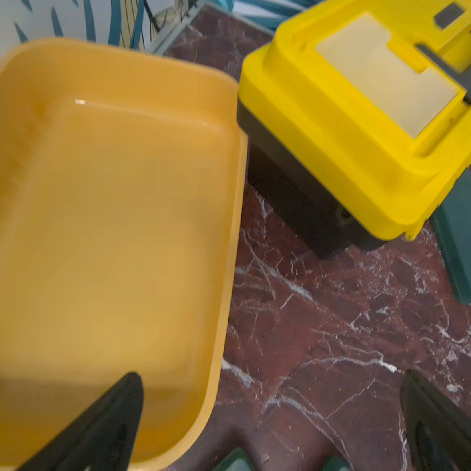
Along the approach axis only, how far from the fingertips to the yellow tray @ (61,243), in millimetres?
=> 178mm
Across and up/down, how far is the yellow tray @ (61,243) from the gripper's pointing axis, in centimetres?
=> left: 21.5cm, then down: 4.9cm
